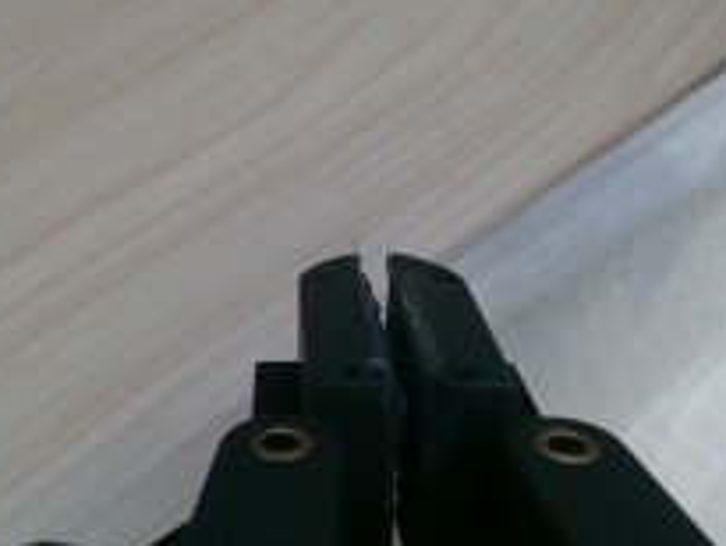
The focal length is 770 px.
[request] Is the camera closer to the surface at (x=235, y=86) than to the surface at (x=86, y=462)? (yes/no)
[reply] no
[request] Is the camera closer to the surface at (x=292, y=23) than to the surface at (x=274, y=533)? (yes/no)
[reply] no
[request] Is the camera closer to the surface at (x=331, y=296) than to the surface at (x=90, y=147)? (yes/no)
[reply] yes
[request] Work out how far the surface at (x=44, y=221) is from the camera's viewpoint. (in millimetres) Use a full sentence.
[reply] The surface at (x=44, y=221) lies at roughly 204 millimetres from the camera.
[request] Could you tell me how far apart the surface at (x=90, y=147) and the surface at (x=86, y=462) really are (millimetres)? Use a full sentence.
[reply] The surface at (x=86, y=462) lies at a distance from the surface at (x=90, y=147) of about 95 millimetres.
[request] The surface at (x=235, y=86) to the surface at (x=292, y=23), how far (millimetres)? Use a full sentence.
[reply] The estimated distance from the surface at (x=292, y=23) to the surface at (x=235, y=86) is 34 millimetres.
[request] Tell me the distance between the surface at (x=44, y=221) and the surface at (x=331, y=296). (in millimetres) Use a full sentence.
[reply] A straight line from the surface at (x=44, y=221) to the surface at (x=331, y=296) would be 138 millimetres long.
